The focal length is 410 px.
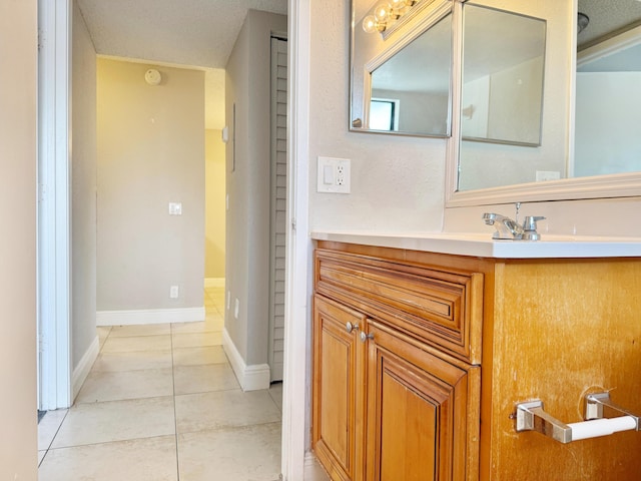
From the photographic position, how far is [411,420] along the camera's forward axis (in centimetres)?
84

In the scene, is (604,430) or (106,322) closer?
(604,430)

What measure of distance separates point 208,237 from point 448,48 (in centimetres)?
524

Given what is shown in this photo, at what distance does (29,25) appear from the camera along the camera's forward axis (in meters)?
1.16

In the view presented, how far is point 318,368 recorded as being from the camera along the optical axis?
4.43ft

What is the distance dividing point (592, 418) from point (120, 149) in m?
3.88

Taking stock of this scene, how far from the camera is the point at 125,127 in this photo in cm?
364

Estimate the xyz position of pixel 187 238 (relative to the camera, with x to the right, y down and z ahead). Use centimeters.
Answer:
(-126, -1, 386)

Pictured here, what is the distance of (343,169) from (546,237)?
692 millimetres

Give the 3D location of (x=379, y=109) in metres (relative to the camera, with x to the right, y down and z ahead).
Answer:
(0.22, -0.48, 1.49)

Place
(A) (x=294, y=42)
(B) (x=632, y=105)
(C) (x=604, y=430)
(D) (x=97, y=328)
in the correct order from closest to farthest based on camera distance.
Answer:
(C) (x=604, y=430) < (B) (x=632, y=105) < (A) (x=294, y=42) < (D) (x=97, y=328)

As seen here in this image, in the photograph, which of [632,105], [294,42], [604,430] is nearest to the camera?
[604,430]

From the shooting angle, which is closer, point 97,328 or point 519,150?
point 519,150

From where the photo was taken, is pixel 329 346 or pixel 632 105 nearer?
pixel 632 105

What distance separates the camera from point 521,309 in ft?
2.14

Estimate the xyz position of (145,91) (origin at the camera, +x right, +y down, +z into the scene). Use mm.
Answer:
(-1582, -1347, 3676)

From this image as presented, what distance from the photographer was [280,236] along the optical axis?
2436mm

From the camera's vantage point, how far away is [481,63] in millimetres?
1478

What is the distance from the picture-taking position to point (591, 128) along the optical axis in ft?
3.54

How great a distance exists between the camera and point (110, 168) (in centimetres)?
363

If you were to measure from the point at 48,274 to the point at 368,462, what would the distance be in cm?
182

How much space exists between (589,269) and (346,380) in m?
0.68

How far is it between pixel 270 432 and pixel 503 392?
1.47 m
